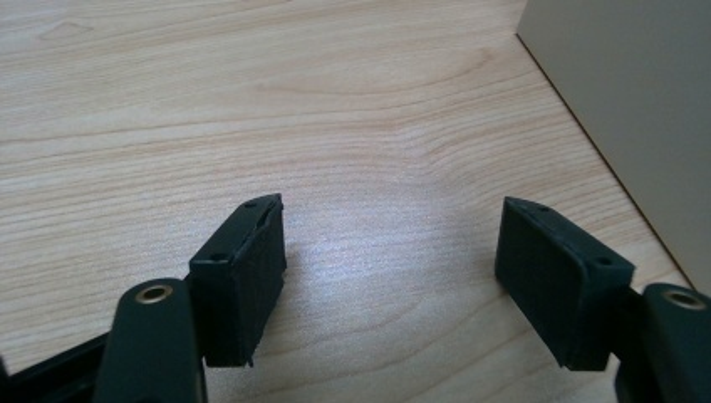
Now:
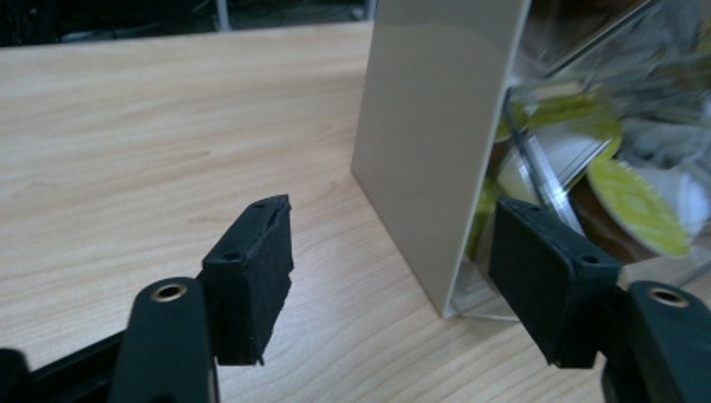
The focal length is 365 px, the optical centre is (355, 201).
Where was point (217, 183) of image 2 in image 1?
[303, 40]
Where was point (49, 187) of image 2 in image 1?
[82, 30]
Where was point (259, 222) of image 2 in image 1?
on the gripper
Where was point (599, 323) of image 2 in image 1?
on the gripper
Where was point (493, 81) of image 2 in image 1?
out of view
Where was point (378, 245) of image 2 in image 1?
[565, 157]
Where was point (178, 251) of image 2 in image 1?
[236, 129]
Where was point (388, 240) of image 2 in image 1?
[584, 151]
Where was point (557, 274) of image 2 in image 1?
on the gripper
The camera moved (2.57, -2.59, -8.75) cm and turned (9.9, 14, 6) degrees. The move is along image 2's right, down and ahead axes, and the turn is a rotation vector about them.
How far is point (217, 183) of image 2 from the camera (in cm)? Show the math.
In image 1: (303, 40)
Lens distortion: small
With the camera's turn undone = (303, 40) rotated by (-9.9, -14, -6) degrees = (199, 113)
Parallax in y = 113 - 183 = -70 px
Pixels from centre = 113 - 201 = -88 px
Depth = (focal length × move down - pixels from centre × move ahead) / parallax = (365 × (-2.59) - (-88) × (-8.75)) / (-70) = (-945.35 - 770) / (-70) = -1715.35 / (-70) = 24.5 cm
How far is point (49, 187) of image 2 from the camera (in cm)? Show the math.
In image 1: (82, 30)
Lens distortion: small
With the camera's turn undone = (82, 30) rotated by (-9.9, -14, -6) degrees = (-83, 108)
Parallax in x = -83 - 49 = -132 px
Pixels from centre = -83 - 355 = -438 px
Depth = (focal length × move right - pixels from centre × move ahead) / parallax = (365 × 2.57 - (-438) × (-8.75)) / (-132) = (938.05 - 3832.5) / (-132) = -2894.45 / (-132) = 21.9 cm
